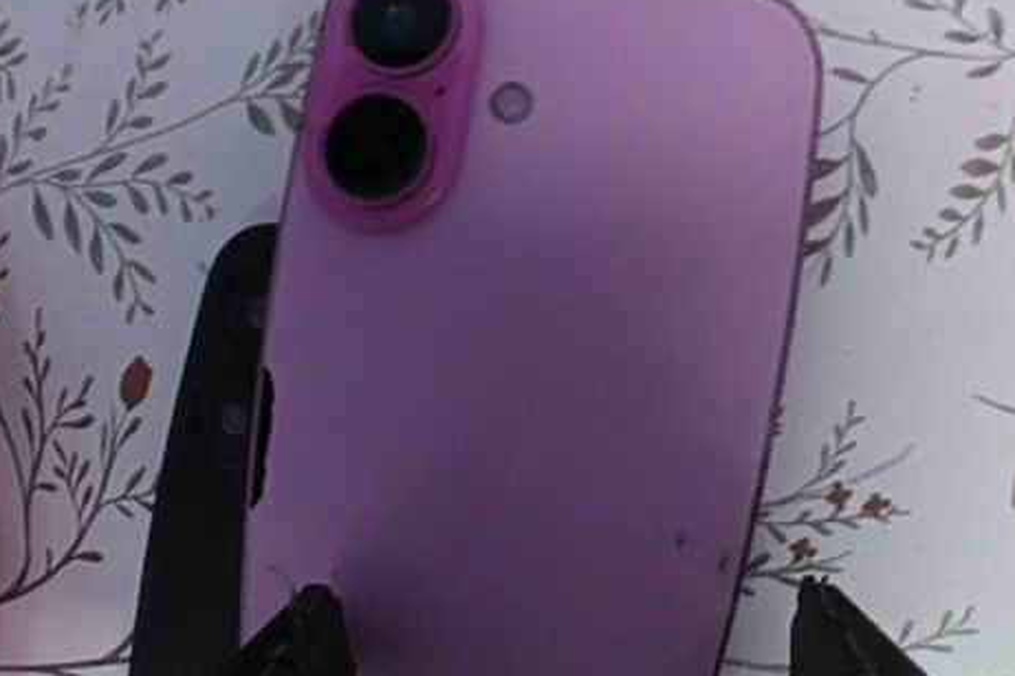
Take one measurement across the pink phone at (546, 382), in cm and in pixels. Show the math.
Real size: about 7.0 cm
Edges: (264, 345), (775, 412)
Size in pixels = sqrt((775 - 264)^2 + (412 - 345)^2) = 515 px
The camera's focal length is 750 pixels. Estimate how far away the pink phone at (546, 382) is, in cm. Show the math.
Distance from the camera = focal length * real size / size in pixels = 750 * 7.0 / 515 = 10.2 cm
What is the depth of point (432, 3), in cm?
9.4
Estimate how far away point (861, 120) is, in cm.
11.0
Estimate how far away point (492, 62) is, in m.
0.097
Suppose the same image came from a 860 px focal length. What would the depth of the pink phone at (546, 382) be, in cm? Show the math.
Distance from the camera = focal length * real size / size in pixels = 860 * 7.0 / 515 = 11.7 cm
